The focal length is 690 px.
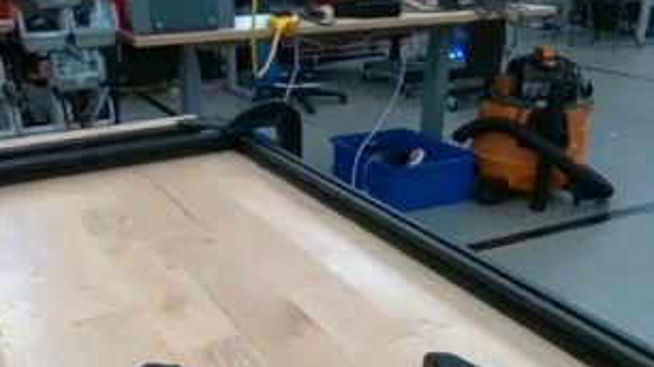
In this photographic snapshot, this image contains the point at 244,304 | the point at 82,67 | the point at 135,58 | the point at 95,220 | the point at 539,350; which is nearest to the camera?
the point at 539,350

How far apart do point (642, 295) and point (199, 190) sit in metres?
1.881

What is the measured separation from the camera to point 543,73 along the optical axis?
112.86 inches

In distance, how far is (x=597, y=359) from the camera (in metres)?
0.398

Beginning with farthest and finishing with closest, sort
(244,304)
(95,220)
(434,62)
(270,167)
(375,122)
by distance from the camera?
(375,122) > (434,62) > (270,167) > (95,220) > (244,304)

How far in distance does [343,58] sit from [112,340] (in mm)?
4560

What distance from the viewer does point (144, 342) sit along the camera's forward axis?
404 mm

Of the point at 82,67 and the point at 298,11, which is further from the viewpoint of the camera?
the point at 298,11

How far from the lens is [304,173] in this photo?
0.687 m

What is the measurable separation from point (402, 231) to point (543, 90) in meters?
2.472

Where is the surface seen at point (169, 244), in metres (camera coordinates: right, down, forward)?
(-0.126, 0.049, 0.543)

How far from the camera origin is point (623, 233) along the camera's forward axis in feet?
8.657

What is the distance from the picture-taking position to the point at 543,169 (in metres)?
2.820

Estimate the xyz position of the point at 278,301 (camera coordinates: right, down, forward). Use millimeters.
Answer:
(-33, 80, 459)

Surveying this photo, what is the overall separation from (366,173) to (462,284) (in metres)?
2.408

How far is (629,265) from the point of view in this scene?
7.811 feet

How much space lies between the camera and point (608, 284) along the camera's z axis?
7.347ft

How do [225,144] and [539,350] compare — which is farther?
[225,144]

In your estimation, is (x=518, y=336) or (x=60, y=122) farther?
(x=60, y=122)

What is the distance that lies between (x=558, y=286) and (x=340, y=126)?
1724 mm

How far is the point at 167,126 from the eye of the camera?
2.682 ft

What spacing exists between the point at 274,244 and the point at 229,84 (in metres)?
3.635

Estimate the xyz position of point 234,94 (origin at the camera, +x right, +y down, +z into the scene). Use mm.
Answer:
(-535, -493, 3953)
